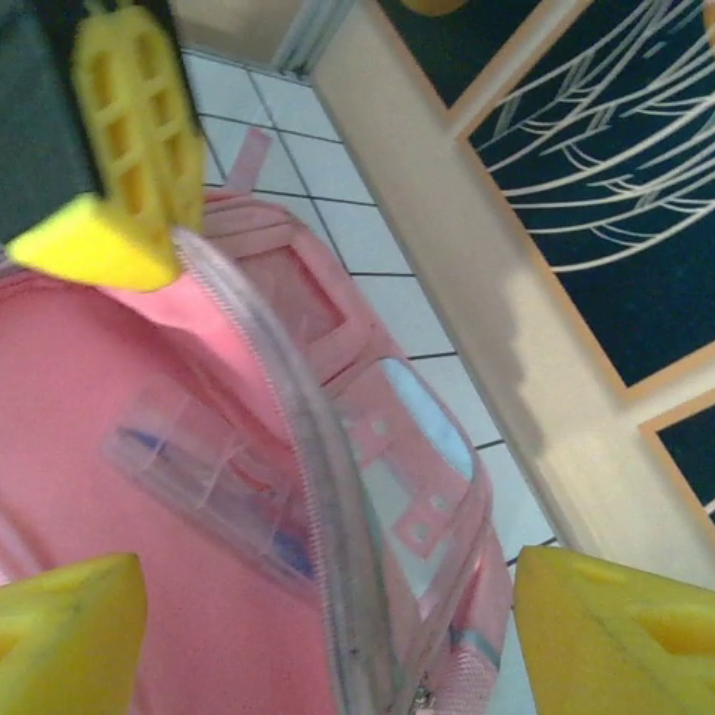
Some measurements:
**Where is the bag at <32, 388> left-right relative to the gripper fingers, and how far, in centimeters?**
10 centimeters left

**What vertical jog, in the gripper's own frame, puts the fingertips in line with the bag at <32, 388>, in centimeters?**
3 centimeters down

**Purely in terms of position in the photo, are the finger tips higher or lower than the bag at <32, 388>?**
lower

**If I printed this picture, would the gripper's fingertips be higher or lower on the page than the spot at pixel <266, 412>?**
lower

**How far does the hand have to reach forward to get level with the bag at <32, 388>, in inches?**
4 inches

